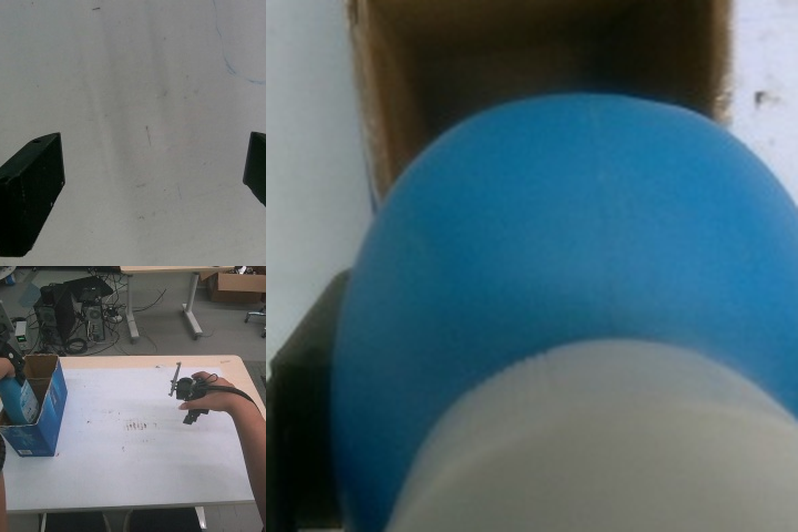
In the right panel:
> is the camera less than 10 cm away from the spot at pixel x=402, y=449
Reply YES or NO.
YES
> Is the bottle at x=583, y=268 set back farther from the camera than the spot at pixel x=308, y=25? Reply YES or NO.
NO
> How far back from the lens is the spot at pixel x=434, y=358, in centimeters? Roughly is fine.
The camera is 8 cm from the spot at pixel x=434, y=358.
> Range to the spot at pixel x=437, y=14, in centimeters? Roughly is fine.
Depth: 20 cm.
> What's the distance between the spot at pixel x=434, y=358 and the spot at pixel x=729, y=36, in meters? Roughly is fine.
0.13 m or so.
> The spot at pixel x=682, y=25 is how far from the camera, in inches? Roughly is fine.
Its depth is about 7 in.
